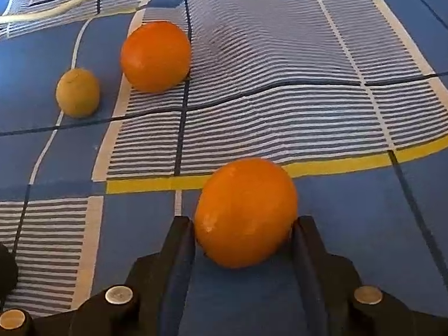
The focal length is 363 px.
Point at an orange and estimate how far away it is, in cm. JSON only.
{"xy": [247, 211], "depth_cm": 10.8}
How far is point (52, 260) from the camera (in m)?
0.13
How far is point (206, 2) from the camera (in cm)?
24.2
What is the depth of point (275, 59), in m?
0.20
